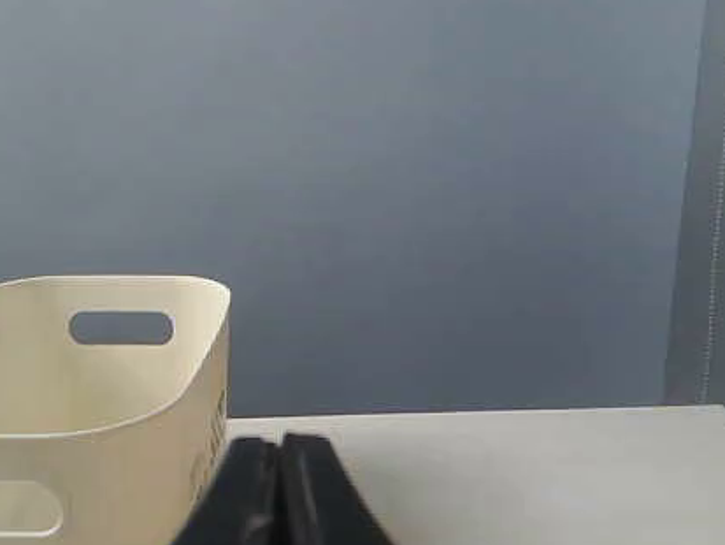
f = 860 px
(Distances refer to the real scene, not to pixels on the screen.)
> Please give distance of the point at (395, 308) from the point at (265, 266). No need to be exact.
168 mm.
> delta depth the point at (395, 308) vs the point at (178, 403)? No need to be exact.
650 mm.
> At what distance from the camera does the point at (160, 150) appear? No need to be exact.
974 mm.
